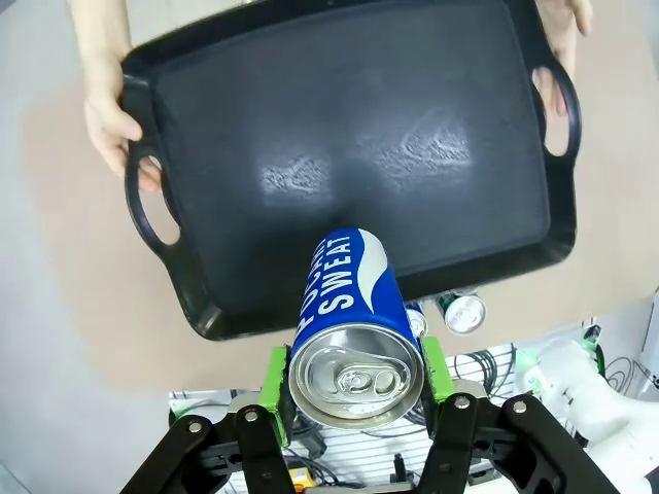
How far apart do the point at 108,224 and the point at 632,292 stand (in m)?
0.962

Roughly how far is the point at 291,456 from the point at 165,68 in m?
0.846

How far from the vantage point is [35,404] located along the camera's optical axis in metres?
1.850

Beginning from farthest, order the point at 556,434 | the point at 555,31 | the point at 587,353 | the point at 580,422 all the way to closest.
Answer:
the point at 587,353 > the point at 580,422 > the point at 555,31 > the point at 556,434

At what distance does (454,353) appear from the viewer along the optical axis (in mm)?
587

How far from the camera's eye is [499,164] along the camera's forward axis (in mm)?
315

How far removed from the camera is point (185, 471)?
8.8 cm

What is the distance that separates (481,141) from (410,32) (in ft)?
0.383

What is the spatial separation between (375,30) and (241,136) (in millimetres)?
152

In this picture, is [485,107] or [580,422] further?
[580,422]

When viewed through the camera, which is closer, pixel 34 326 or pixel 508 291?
pixel 508 291

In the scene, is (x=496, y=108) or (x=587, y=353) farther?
(x=587, y=353)

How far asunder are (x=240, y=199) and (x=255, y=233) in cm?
3.5

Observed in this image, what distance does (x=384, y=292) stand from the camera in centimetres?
15.2

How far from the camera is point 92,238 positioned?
0.554 meters

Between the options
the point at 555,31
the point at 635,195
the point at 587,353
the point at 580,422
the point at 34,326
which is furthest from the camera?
the point at 34,326

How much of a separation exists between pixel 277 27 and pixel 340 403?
11.88 inches

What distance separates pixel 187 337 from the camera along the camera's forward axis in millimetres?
597

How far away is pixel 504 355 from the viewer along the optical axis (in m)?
0.755

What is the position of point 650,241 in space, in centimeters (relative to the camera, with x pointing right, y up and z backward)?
(61.0, 1.8, -51.8)

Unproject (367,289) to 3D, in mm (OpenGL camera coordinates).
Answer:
(16, -16, -150)

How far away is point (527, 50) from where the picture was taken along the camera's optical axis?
0.275 m

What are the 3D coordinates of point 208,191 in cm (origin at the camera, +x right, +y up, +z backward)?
(-11.2, 5.5, -33.3)
